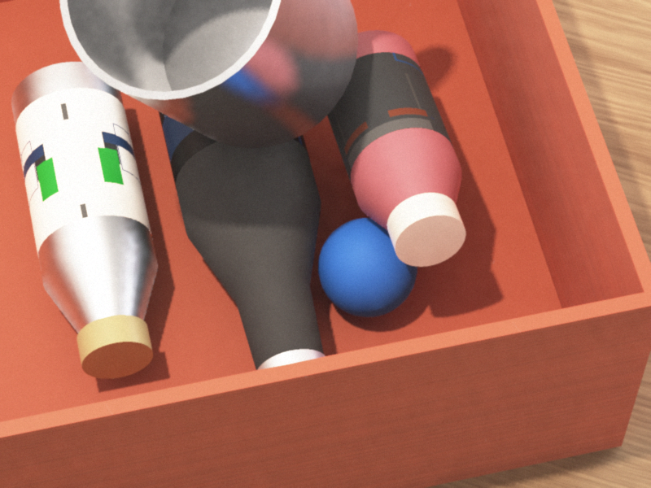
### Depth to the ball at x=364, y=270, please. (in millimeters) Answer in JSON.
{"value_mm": 797}

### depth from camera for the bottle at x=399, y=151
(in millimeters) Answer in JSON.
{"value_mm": 782}

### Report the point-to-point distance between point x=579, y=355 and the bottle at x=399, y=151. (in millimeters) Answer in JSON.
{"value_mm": 121}

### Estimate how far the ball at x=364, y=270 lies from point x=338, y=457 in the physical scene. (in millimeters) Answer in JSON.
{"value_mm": 90}

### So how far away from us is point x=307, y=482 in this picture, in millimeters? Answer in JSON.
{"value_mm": 760}

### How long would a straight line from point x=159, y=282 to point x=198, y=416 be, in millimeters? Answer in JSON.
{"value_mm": 158}

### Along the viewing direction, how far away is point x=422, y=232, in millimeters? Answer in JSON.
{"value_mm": 772}

